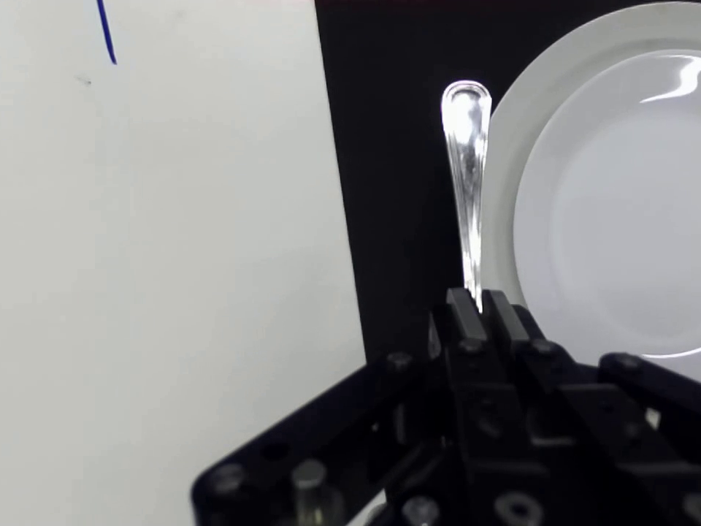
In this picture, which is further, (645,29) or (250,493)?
(645,29)

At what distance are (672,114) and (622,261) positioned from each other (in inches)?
3.37

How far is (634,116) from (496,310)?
0.189 metres

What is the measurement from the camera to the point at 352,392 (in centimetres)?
10.8

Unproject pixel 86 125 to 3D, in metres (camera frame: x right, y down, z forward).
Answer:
(-0.130, -0.068, 0.256)

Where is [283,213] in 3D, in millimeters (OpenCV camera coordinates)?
(-35, -26, 267)

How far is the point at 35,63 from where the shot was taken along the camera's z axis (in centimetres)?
25.3

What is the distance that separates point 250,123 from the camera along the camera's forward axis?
262 mm

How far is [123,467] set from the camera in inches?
10.67

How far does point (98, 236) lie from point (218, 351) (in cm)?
8.4

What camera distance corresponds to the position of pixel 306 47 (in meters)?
0.260

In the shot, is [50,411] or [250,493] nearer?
[250,493]

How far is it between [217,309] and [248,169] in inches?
2.95

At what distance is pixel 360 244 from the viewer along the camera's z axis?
271 mm

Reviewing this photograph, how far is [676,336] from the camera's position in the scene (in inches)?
10.87

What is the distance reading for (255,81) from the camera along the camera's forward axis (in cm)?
26.0

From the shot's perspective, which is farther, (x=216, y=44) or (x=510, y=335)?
(x=216, y=44)

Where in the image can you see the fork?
[466,167]
